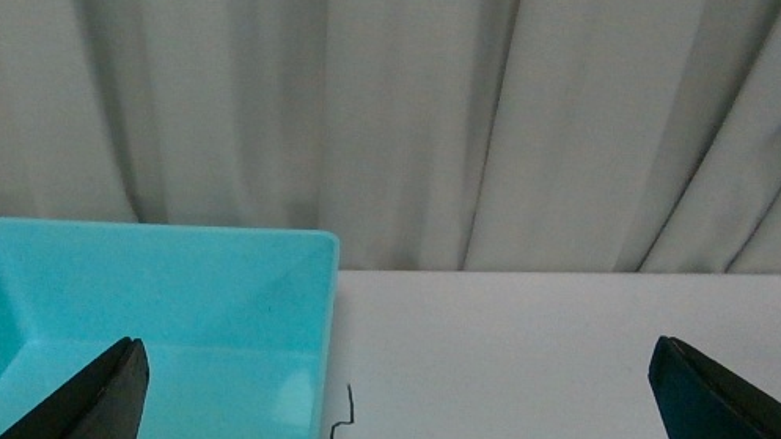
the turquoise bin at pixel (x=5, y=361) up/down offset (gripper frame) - down by 0.244 metres
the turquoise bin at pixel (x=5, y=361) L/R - left
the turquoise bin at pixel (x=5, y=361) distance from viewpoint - 0.442 metres
